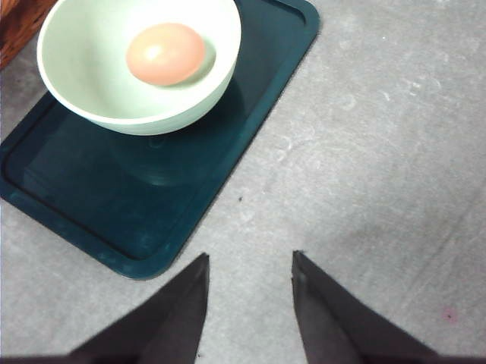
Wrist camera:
### Hey, how wide's the tan egg, in inches?
2.3 in

### Compute the norm of the vector from the tan egg seen at (165, 53) to the bowl seen at (84, 84). [inches]
2.5 in

### Estimate the camera's range to the bowl. [inches]
10.0 in

